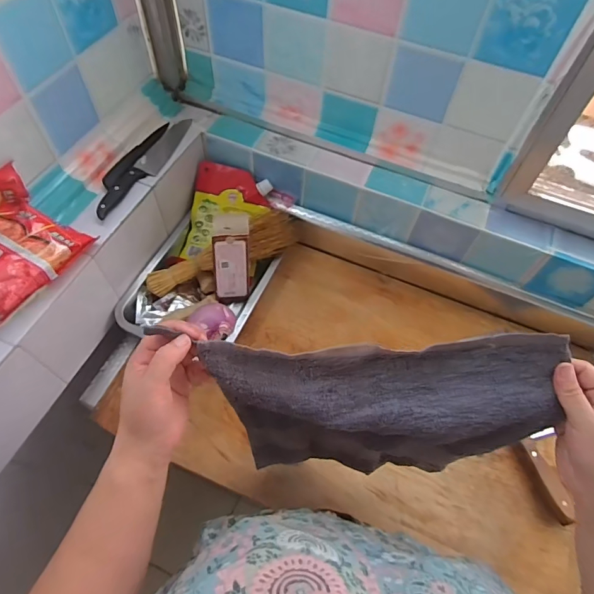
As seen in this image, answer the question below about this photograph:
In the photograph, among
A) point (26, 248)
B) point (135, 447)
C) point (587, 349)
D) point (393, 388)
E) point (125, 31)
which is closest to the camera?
point (135, 447)

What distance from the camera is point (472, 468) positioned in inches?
24.52

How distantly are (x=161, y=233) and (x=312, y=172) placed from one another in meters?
0.281

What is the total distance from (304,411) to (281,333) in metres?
0.329

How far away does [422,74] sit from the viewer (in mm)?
591

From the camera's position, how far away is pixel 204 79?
74.2 cm

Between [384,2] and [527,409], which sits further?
[384,2]

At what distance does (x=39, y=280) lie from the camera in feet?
1.736

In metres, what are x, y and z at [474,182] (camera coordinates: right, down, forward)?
(0.280, -0.181, 0.663)

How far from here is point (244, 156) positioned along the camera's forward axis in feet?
2.412

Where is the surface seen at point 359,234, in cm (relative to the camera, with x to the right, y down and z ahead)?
(11.0, -11.0, 74.0)

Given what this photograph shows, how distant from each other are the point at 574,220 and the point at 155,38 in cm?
71.9

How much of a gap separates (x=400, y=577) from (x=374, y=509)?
0.950 ft

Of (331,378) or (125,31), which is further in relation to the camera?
(125,31)

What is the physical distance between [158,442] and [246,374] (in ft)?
0.314

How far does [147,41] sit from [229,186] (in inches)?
10.24

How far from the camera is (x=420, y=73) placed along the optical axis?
59.2cm

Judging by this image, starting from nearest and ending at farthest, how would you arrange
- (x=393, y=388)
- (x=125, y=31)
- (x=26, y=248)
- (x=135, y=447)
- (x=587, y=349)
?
(x=135, y=447)
(x=393, y=388)
(x=26, y=248)
(x=125, y=31)
(x=587, y=349)

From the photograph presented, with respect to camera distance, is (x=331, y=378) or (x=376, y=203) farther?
(x=376, y=203)

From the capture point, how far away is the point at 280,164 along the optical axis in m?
0.720

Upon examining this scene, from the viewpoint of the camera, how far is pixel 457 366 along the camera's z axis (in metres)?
0.400

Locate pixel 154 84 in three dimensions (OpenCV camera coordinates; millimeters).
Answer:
(-249, -372, 735)

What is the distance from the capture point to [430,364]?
1.324 ft
